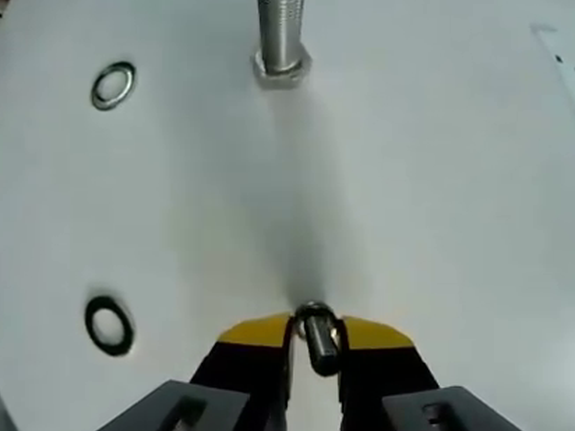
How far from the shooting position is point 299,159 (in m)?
0.14

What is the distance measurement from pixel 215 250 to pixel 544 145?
22.7 cm

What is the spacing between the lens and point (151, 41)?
6.03 inches

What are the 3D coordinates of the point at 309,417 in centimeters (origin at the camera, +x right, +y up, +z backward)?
(1.0, -10.9, -13.1)

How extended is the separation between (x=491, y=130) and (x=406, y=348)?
0.15m

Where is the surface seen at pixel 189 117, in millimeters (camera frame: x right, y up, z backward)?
(-54, 52, -147)

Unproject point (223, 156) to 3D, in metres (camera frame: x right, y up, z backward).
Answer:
(-0.032, 0.029, -0.145)

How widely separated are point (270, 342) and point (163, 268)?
0.08 metres

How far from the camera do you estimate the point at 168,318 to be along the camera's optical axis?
0.14 meters

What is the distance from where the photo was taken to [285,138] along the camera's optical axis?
0.15 m

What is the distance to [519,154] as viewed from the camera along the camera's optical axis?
0.15 m

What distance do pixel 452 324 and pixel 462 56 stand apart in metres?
0.17

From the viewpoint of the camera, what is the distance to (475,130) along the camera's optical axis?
5.81 inches

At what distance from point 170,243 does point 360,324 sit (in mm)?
97

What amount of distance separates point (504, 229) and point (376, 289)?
0.09 meters

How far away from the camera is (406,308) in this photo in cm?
13.7

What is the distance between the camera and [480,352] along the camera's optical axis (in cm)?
13.4

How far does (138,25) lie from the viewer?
0.15m
